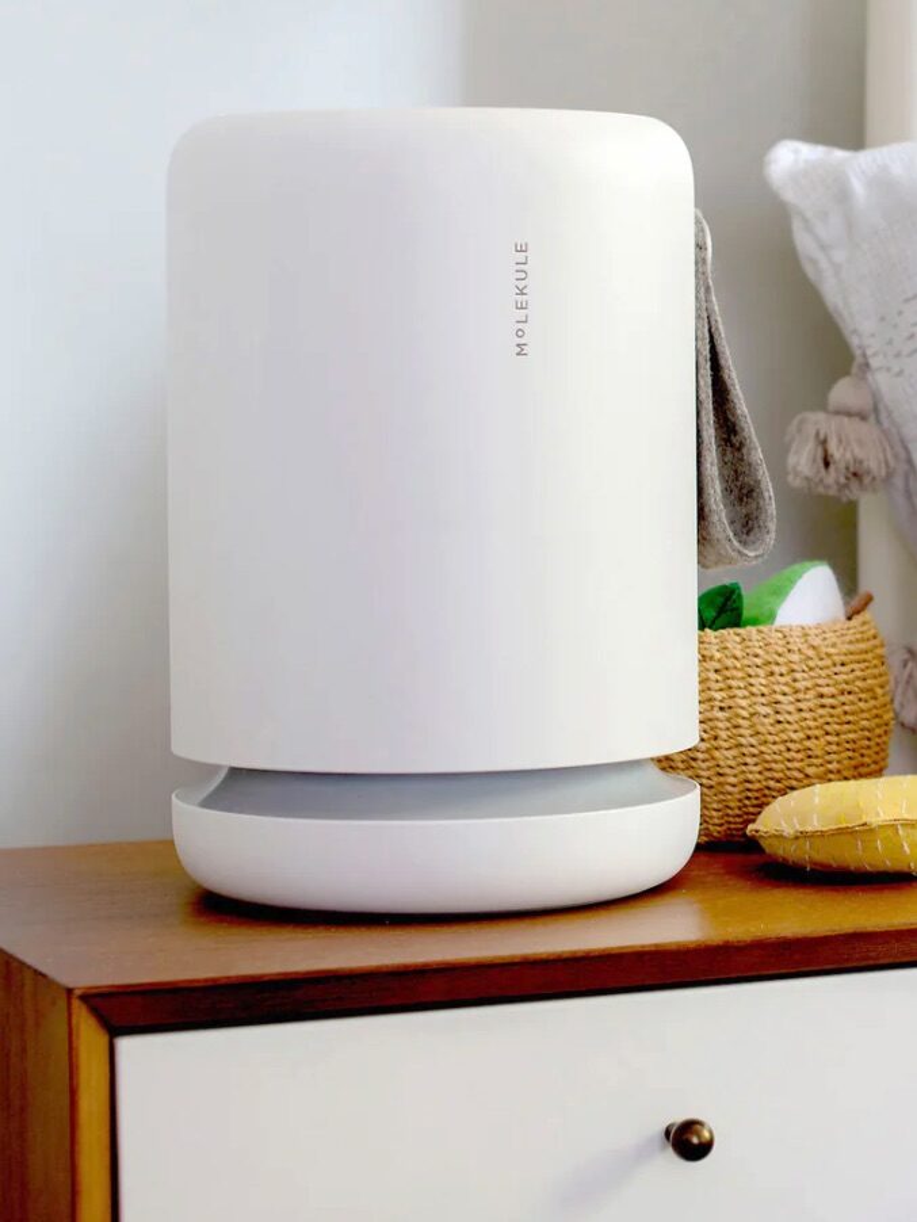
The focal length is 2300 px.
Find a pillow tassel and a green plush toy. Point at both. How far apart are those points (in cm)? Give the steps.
Pillow tassel: pixel (840, 445), depth ≈ 117.5 cm
Green plush toy: pixel (775, 600), depth ≈ 107.6 cm
Offset in the image plane ≈ 9.3 cm
Depth offset = 117.5 - 107.6 = 9.9 cm
Total distance = √(offset in the image plane² + depth offset²) = √(9.3² + 9.9²) = 13.6 cm
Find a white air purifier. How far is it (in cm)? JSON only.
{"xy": [434, 506], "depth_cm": 86.7}
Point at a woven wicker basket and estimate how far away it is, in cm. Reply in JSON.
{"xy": [784, 717], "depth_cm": 103.0}
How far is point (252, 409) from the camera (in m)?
0.878
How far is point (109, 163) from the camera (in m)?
1.137
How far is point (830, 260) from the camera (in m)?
1.188
